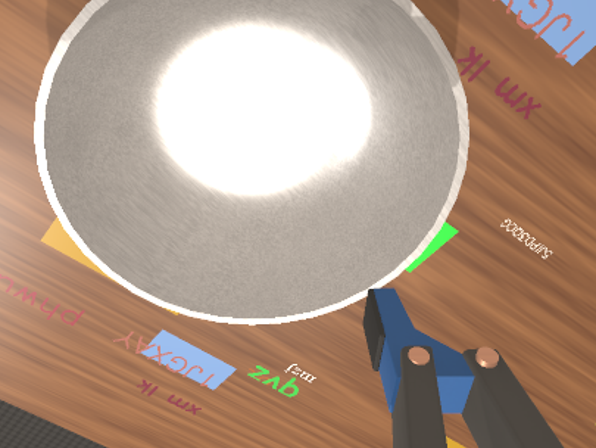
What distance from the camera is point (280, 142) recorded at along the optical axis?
230mm

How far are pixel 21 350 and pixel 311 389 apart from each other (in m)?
0.16

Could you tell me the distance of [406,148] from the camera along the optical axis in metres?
0.21

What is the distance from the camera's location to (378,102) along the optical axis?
0.21 m

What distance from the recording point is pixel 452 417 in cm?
33.9

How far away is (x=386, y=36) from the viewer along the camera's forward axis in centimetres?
18.7

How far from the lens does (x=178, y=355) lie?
30.3 cm

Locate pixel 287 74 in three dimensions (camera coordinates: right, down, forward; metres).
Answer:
(-0.004, -0.055, 0.214)

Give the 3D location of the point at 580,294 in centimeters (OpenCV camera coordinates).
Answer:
(13.1, 3.2, 28.9)

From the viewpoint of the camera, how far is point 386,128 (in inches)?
8.56

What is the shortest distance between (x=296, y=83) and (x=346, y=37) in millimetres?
27

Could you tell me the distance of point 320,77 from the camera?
215mm

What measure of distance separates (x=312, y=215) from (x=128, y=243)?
0.248ft

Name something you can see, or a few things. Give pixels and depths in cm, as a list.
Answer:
- bowl [252, 131]: 22.6 cm
